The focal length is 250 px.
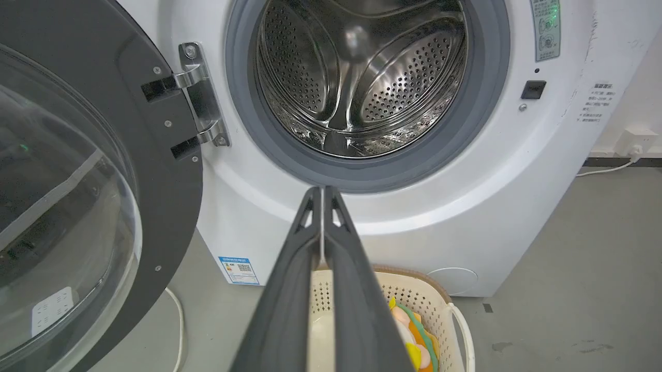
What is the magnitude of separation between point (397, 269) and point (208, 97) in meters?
0.437

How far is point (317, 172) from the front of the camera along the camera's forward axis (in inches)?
15.93

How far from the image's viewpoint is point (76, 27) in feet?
0.665

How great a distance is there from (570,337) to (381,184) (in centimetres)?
53.4

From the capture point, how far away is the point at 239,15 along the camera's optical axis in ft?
0.908

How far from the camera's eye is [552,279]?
23.26 inches

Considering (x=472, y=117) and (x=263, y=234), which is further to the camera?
(x=263, y=234)

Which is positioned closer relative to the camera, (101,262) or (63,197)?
(63,197)

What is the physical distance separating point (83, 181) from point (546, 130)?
0.520 metres

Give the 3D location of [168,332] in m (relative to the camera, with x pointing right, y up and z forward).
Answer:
(-0.357, -0.347, 0.561)

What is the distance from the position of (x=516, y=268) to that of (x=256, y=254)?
0.638m

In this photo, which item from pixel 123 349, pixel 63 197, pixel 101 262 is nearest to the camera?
pixel 63 197

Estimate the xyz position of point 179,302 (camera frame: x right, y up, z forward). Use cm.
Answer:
(-36.2, -30.2, 61.6)

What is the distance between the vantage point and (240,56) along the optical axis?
0.994ft

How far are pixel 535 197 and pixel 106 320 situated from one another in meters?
0.538

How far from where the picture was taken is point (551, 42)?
259mm

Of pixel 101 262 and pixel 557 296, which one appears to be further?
pixel 557 296

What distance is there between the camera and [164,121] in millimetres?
284

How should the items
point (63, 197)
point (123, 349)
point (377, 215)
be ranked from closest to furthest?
point (63, 197)
point (377, 215)
point (123, 349)

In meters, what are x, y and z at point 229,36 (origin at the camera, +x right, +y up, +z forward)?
(-0.114, 0.168, 0.291)

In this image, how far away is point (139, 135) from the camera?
10.54 inches

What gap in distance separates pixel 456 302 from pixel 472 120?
1.471 ft

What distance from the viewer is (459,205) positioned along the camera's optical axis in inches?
15.65
